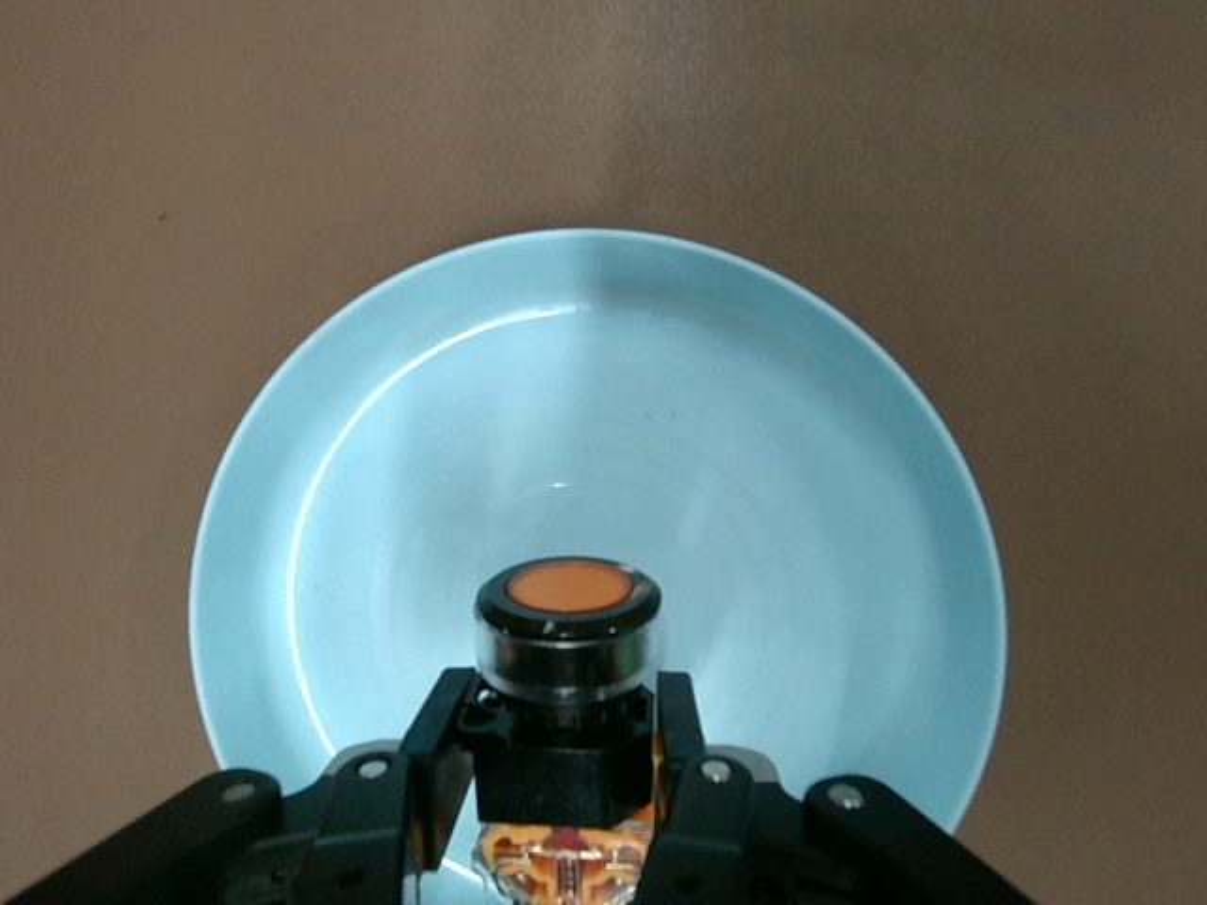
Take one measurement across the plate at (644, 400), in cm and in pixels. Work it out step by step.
Physical span: about 17.6 cm
Edges: (210, 495), (993, 542)
Span in the image = sqrt((993 - 210)^2 + (542 - 495)^2) = 784 px
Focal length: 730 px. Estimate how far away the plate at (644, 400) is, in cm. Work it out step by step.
Depth = focal length * physical span / span in the image = 730 * 17.6 / 784 = 16.4 cm
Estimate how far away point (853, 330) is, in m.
0.158
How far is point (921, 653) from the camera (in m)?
0.170
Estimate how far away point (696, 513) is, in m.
0.173
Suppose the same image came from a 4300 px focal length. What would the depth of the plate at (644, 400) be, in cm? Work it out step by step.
Depth = focal length * physical span / span in the image = 4300 * 17.6 / 784 = 96.5 cm
